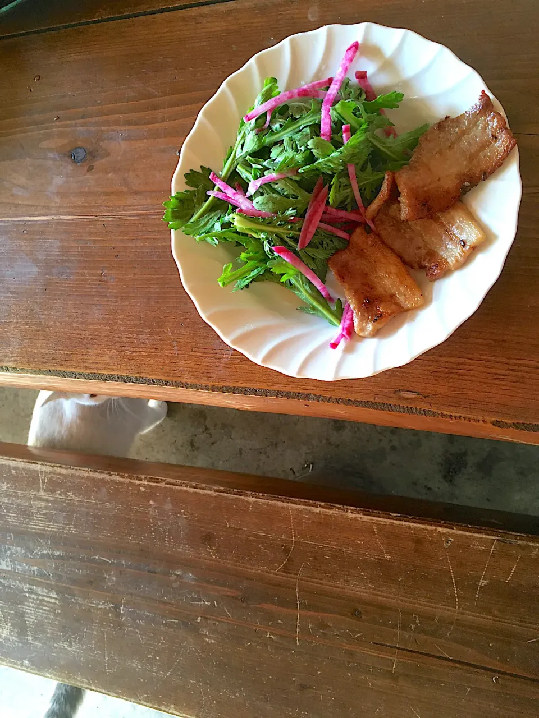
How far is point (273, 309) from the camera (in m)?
0.47
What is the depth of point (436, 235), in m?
0.45
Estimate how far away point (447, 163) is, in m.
0.44
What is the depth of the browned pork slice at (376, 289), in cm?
45.7
